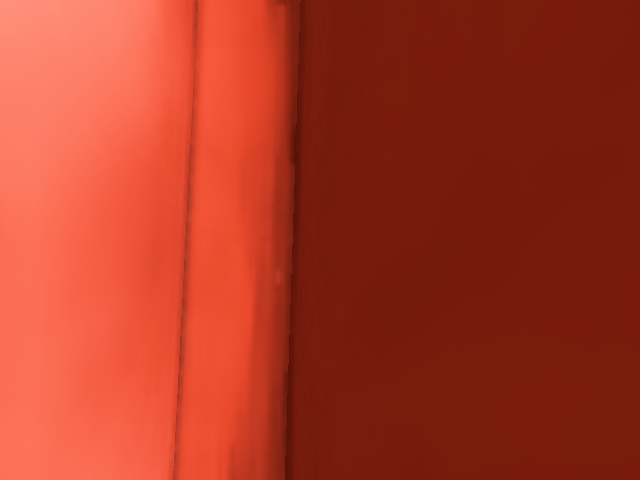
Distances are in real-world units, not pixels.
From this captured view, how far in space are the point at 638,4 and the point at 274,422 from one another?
1.108 metres

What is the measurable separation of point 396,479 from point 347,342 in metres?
0.120

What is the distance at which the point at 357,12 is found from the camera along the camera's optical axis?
0.282 metres

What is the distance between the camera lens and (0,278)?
0.820ft

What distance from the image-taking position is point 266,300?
86.8 centimetres

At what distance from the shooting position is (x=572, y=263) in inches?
2.97

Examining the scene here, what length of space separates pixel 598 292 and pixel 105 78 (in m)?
0.620

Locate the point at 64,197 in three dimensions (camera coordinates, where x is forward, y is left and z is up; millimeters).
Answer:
(325, 352, 59)

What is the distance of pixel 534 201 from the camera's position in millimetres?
87

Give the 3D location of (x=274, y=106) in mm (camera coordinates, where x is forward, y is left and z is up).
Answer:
(899, 174, 510)

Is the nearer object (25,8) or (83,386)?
(25,8)

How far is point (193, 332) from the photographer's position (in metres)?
0.810

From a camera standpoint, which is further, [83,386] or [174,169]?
[174,169]

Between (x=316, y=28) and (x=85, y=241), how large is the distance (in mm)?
643

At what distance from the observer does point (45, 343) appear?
305mm

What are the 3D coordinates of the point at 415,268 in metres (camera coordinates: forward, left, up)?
(0.155, -0.063, -0.019)

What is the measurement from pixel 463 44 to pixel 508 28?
0.027 m

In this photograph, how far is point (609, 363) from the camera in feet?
0.219

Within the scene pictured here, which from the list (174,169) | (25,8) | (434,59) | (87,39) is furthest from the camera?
(174,169)

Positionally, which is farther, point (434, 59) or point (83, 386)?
point (83, 386)

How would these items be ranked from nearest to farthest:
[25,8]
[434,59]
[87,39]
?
[434,59], [25,8], [87,39]

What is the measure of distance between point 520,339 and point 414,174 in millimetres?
108

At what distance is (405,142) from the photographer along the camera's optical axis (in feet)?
0.562
